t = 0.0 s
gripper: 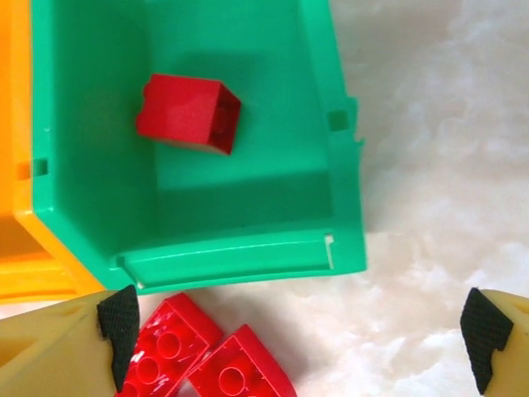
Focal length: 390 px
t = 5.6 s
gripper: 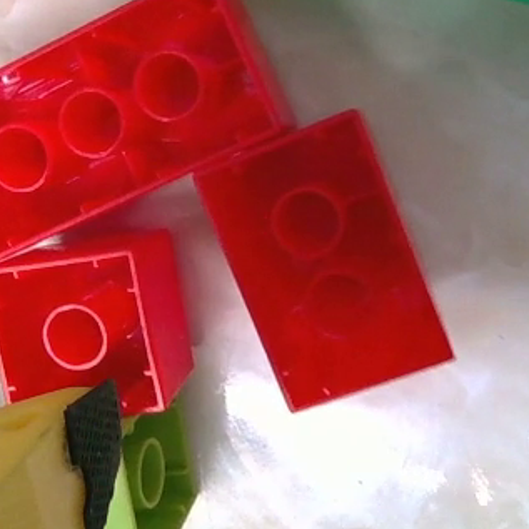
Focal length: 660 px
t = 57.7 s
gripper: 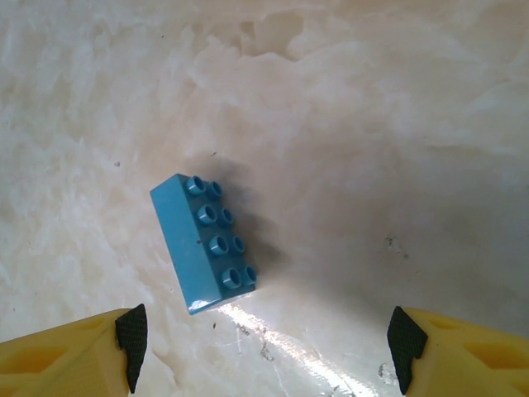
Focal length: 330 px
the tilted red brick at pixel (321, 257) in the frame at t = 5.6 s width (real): 3 cm
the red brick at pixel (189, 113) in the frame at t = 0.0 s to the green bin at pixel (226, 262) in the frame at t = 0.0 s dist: 7 cm
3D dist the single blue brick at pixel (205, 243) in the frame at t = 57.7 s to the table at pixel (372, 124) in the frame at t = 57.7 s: 9 cm
